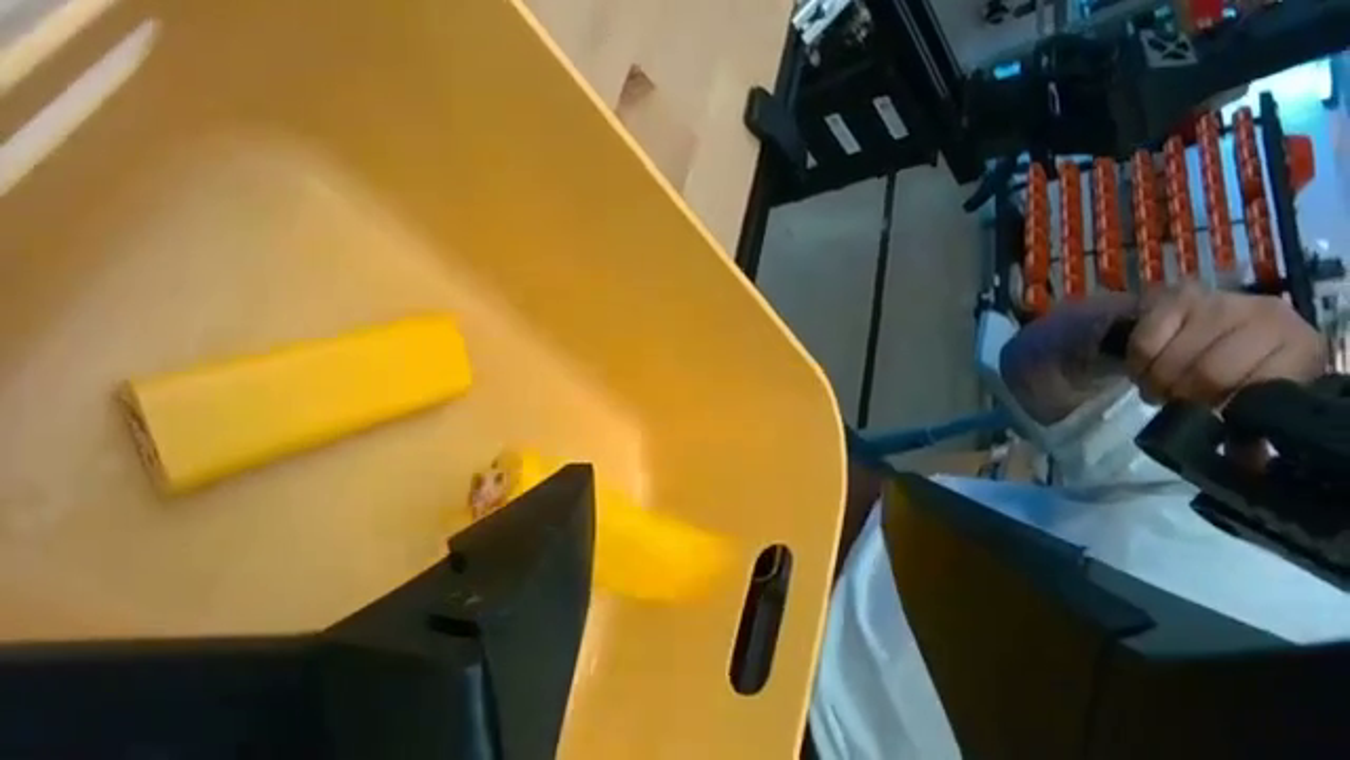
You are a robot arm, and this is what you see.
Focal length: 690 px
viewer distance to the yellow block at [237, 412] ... 0.14m.
